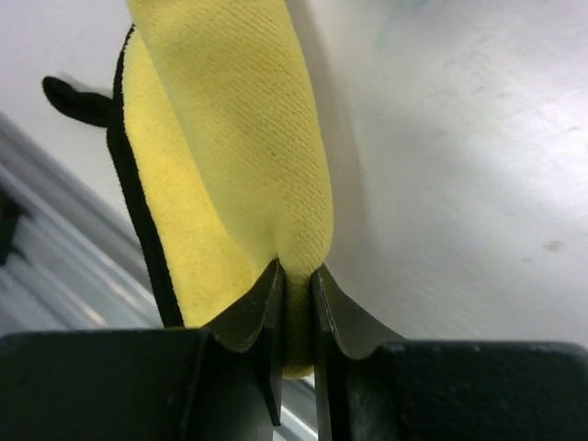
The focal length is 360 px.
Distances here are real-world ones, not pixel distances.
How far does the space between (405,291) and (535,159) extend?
69 mm

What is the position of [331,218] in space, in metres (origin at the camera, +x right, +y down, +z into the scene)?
(0.011, -0.003, 0.133)

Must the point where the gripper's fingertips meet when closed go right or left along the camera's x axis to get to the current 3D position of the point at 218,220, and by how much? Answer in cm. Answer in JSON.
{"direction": "left", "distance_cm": 3.4}

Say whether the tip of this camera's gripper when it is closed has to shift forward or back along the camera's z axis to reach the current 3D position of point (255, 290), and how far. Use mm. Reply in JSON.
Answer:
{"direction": "back", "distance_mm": 42}

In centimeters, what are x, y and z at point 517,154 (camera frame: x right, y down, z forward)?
(7.6, -2.5, 12.6)

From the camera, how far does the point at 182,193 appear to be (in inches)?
6.12

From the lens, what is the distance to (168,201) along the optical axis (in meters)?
0.159

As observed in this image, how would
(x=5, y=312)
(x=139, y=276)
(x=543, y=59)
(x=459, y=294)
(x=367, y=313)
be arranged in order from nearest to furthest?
(x=367, y=313) → (x=543, y=59) → (x=459, y=294) → (x=139, y=276) → (x=5, y=312)

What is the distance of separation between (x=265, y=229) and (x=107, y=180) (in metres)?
0.110

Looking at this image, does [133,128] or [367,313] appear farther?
[133,128]

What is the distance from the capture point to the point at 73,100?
0.181 metres

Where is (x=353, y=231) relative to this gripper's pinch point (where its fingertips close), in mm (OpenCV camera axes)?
(23, -15, 3)

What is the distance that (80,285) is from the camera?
0.212 m

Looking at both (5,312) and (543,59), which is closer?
(543,59)

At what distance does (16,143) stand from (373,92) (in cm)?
20.2

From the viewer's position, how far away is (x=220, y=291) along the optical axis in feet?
0.514

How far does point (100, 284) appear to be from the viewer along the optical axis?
0.206 meters

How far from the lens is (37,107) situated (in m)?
0.193

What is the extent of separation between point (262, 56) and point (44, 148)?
15.1cm

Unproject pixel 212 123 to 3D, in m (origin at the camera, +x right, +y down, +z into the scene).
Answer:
(-0.031, -0.036, 0.127)

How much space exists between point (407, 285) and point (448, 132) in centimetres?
6.3

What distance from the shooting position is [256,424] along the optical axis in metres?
0.072

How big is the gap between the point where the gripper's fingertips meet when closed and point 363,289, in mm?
31

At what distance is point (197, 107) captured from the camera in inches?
5.07

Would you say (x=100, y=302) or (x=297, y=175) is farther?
(x=100, y=302)

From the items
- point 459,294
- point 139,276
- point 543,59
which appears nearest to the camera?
point 543,59

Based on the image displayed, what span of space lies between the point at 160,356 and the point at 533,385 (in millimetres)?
33
